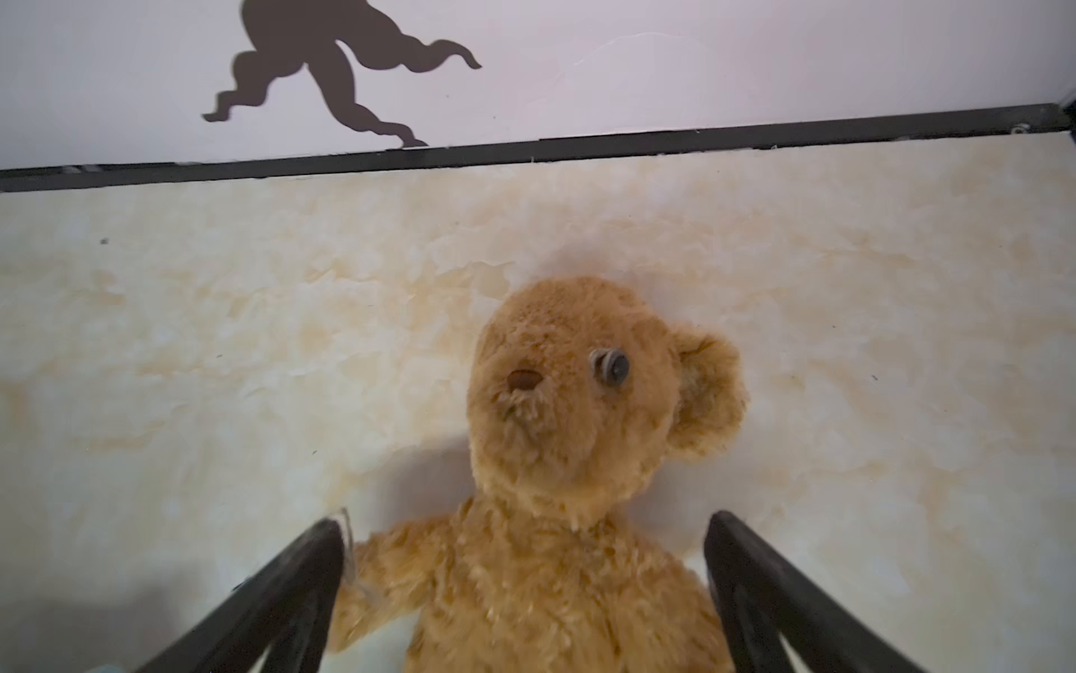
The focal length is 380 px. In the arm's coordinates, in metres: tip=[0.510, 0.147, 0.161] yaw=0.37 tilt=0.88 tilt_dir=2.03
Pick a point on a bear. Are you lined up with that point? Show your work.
Bear: pixel (570, 407)
Spot straight below the gripper: (537, 518)
Gap right in the image ≈ 0.015 m
Gap up in the image ≈ 0.037 m
Image right, in the arm's axes = (cos(yaw), sin(yaw)) = (cos(0.37), sin(0.37)) = (0.932, 0.362)
Image up, in the arm's axes = (-sin(yaw), cos(yaw)) = (-0.362, 0.932)
Move = gap right × image right + gap up × image up = 0.015 × (0.932, 0.362) + 0.037 × (-0.362, 0.932) = (0.001, 0.040) m
Goal = tip + move = (0.510, 0.147) + (0.001, 0.040) = (0.511, 0.187) m
Distance to move = √(0.001² + 0.040²) = 0.040 m
Lined up (within 0.02 m)? 0.040 ≥ 0.02, so no
